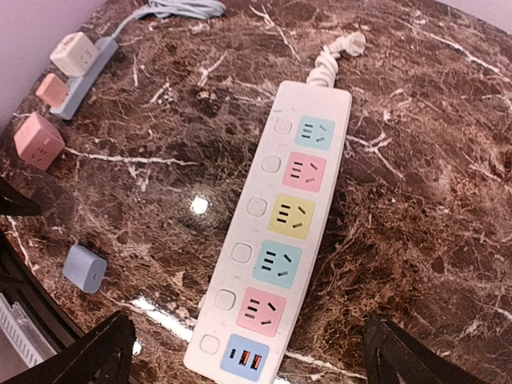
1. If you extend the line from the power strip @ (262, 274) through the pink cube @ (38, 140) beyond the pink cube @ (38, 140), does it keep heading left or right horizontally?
left
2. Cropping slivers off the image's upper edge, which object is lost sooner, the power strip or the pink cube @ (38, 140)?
the pink cube
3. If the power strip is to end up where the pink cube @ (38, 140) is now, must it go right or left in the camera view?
left
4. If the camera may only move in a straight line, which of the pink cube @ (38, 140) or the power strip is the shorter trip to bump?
the power strip
